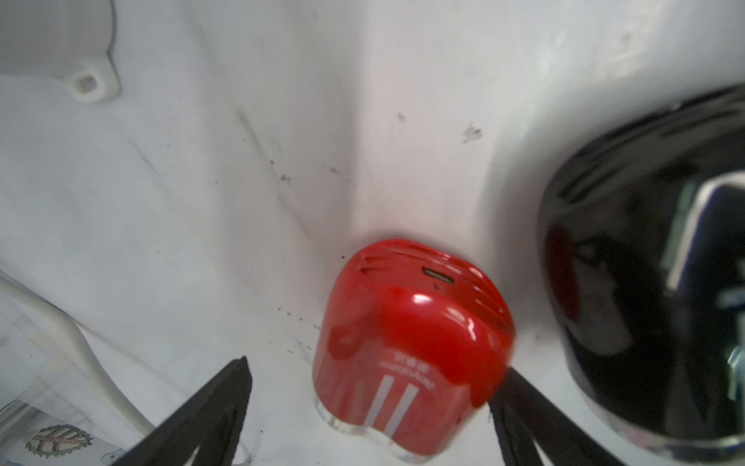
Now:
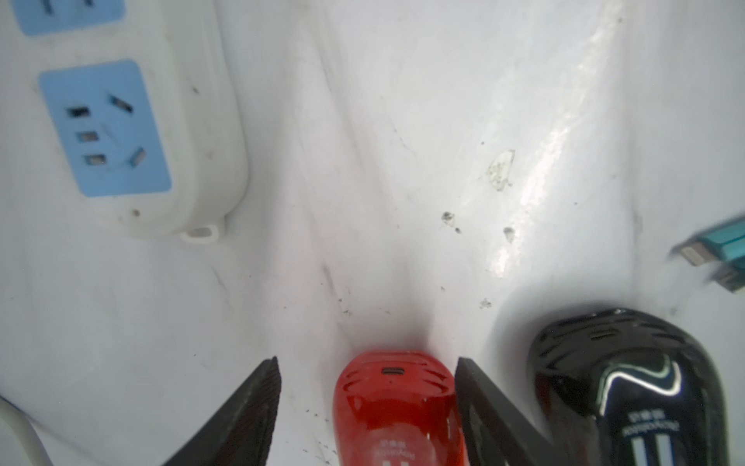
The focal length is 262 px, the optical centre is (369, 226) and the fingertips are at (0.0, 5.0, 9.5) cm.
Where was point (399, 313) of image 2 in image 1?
[349, 169]
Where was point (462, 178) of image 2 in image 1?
out of view
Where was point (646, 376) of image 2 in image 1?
out of view
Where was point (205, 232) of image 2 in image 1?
[91, 84]
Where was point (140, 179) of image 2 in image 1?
out of view
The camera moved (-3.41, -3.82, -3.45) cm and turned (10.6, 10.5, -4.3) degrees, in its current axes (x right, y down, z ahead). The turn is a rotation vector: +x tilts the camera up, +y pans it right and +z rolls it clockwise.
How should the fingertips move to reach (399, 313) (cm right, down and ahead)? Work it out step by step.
Match in image 1: (349, 169)
Lens distortion: small, but non-square pixels can throw off triangulation
Depth by eye ≈ 11.6 cm
Right of the camera ≈ 1.4 cm
Down from the camera ≈ 3.6 cm
Offset = (right, down, depth) - fingertips = (1.4, 3.6, 11.6) - (0.0, 5.0, 9.5) = (1.4, -1.4, 2.1) cm
Is that point where the fingertips would close? no
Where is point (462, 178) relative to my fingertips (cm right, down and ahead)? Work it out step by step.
Match in image 1: out of view, so can't triangulate
Depth by eye ≈ 9.5 cm
Right of the camera = (x - centre x) · depth / focal length = (462 - 369) · 9.5 / 262 = 3.4 cm
Down from the camera = (y - centre y) · depth / focal length = (178 - 226) · 9.5 / 262 = -1.7 cm
Offset = (right, down, depth) - fingertips = (3.4, -1.7, 9.5) - (0.0, 5.0, 9.5) = (3.4, -6.7, 0.0) cm
Is that point where the fingertips would close? no
